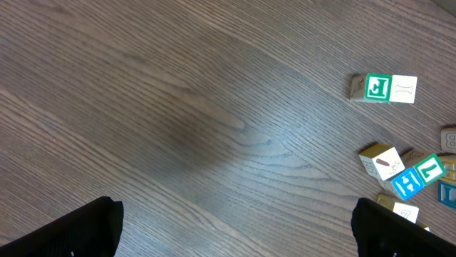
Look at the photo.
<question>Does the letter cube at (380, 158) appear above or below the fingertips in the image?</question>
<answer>above</answer>
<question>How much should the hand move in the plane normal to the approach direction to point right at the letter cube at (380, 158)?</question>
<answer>179 mm right, then 77 mm down</answer>
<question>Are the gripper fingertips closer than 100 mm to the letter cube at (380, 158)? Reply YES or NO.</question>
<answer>NO</answer>
